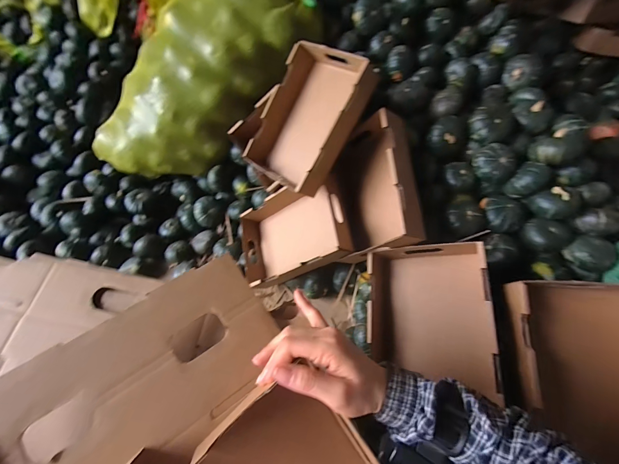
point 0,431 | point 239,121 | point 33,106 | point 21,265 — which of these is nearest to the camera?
point 0,431

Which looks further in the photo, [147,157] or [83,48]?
[83,48]

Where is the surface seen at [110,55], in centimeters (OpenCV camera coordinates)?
(-68.6, -60.9, 100.2)

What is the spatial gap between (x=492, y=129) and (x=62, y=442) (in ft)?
2.781

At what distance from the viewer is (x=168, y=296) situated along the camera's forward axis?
1.069 feet

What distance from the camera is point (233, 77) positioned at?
742 mm

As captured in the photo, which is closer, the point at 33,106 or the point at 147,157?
the point at 147,157

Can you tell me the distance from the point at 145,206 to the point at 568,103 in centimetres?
131.6

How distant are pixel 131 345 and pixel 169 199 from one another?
0.845 meters

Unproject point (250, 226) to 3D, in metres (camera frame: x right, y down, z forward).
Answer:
(-0.173, -0.016, 0.847)

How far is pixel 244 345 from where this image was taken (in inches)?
13.01

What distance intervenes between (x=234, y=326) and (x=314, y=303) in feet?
1.584

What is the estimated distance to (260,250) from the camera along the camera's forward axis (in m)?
0.862

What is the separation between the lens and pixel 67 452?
0.263 m

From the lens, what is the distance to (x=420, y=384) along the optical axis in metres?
0.273

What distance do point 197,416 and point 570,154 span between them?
2.591 feet

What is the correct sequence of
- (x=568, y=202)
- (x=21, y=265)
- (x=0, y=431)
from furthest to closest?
(x=568, y=202), (x=21, y=265), (x=0, y=431)

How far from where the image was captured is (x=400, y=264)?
2.122 feet

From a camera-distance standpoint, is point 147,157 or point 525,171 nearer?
point 525,171

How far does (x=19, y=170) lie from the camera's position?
0.931 m

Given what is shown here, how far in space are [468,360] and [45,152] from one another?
52.78 inches

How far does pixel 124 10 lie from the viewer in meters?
0.973

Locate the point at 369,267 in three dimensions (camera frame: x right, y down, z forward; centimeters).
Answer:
(13.2, 7.8, 63.6)
